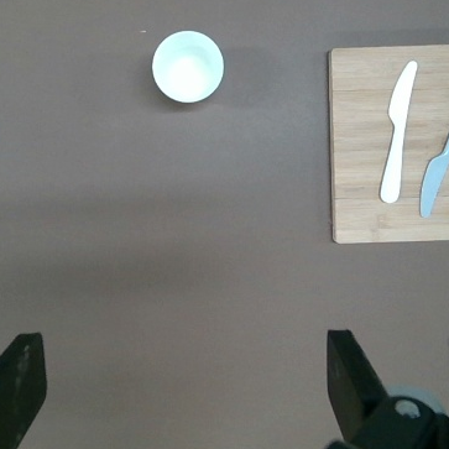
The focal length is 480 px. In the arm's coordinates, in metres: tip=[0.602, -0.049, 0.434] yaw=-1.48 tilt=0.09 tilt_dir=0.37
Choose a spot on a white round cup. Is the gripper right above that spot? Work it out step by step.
White round cup: pixel (187, 59)
Going straight down, the gripper lands at: (214, 203)
Offset right in the picture ≈ -0.027 m
Offset up in the picture ≈ 0.168 m
Picture right, in the arm's axes = (cos(yaw), sin(yaw)) = (cos(-1.48), sin(-1.48)) = (0.091, -0.996)
Picture up, in the arm's axes = (-sin(yaw), cos(yaw)) = (0.996, 0.091)
Move = offset right · picture right + offset up · picture up = -0.027 · (0.091, -0.996) + 0.168 · (0.996, 0.091) = (0.165, 0.042) m
Goal = tip + move = (0.602, -0.049) + (0.165, 0.042) = (0.767, -0.007) m
Length of the move = √(0.165² + 0.042²) = 0.170 m
Lined up (within 0.02 m)? 0.170 ≥ 0.02, so no
